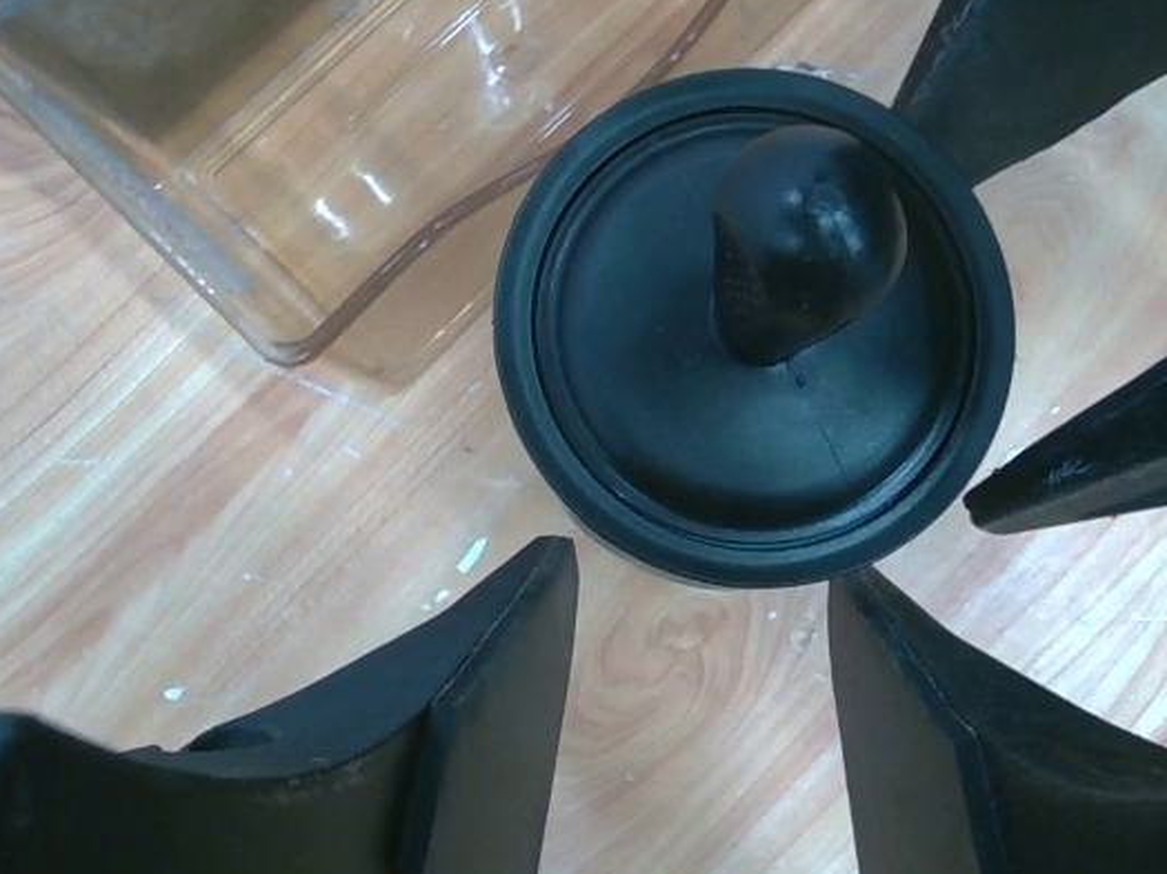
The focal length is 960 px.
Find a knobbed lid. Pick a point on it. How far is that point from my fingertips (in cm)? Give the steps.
Where the fingertips would meet: pixel (699, 572), depth ≈ 14.9 cm
Knobbed lid: pixel (754, 308), depth ≈ 8.5 cm
Forward = object depth − fingertip depth = 8.5 − 14.9 = -6.4 cm
Right of the fingertips ≈ 0.5 cm
Down from the fingertips ≈ -3.1 cm
Straight-line distance = √(forward² + right² + down²) = √((-6.4)² + 0.5² + (-3.1)²) = 7.1 cm
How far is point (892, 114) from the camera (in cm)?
10.6
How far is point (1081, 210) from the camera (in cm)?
23.0
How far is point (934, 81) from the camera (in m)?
0.126
